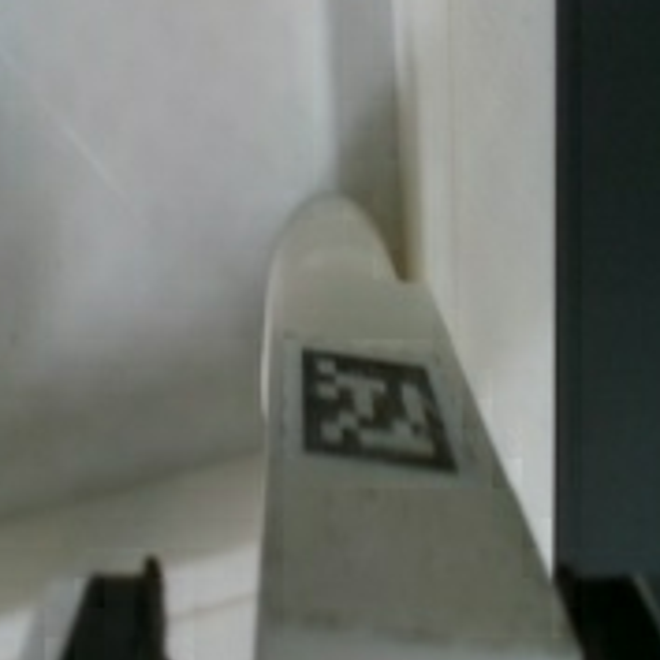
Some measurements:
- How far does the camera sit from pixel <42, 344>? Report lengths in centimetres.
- approximately 14.3 centimetres
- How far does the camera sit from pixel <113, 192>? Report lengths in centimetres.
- approximately 13.8 centimetres
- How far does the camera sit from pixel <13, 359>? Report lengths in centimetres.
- approximately 14.3 centimetres
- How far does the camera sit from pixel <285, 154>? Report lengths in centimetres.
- approximately 14.0 centimetres
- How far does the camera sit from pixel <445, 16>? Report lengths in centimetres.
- approximately 11.1 centimetres
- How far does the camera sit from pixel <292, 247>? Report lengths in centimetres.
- approximately 13.2 centimetres
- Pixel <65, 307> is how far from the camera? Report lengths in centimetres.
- approximately 14.2 centimetres
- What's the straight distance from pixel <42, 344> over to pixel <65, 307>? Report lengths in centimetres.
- approximately 0.8 centimetres
